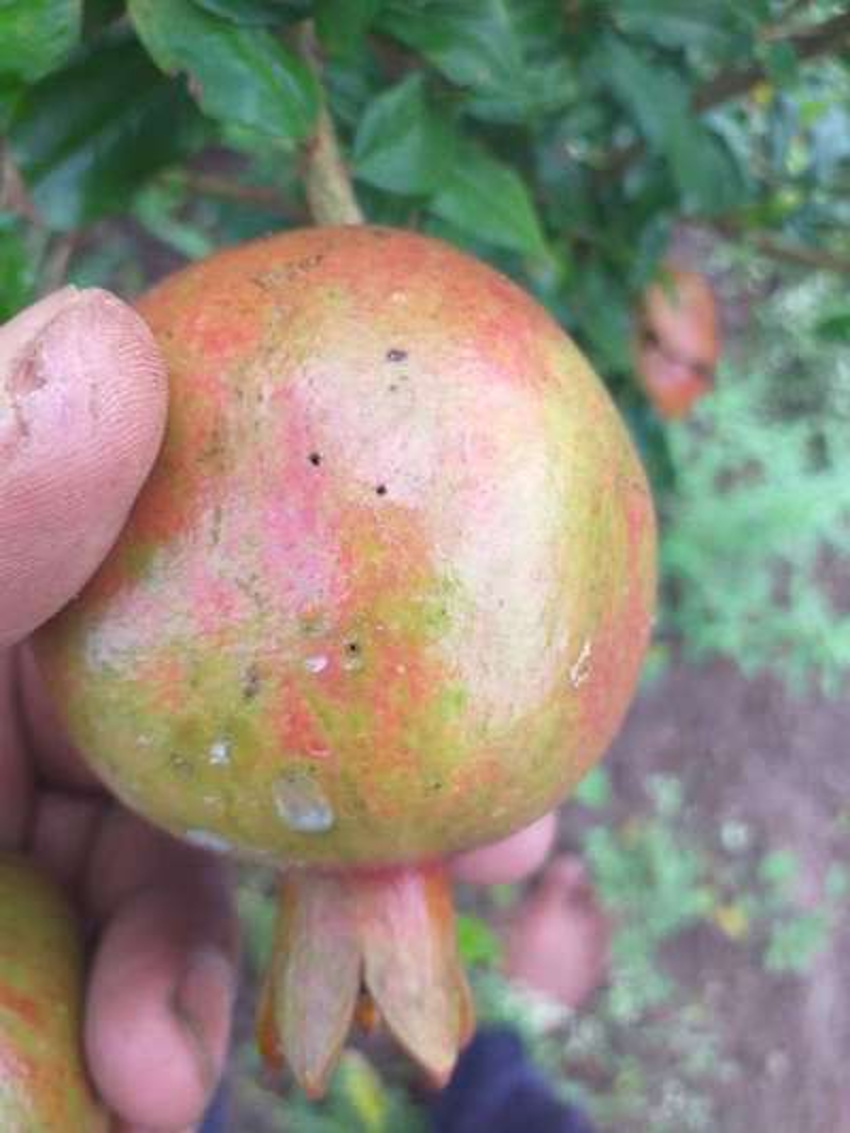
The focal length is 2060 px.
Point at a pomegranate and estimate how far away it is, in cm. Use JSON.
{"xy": [360, 604], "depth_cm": 20.4}
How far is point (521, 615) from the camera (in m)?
0.21
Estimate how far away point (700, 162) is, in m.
0.28
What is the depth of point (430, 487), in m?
0.20
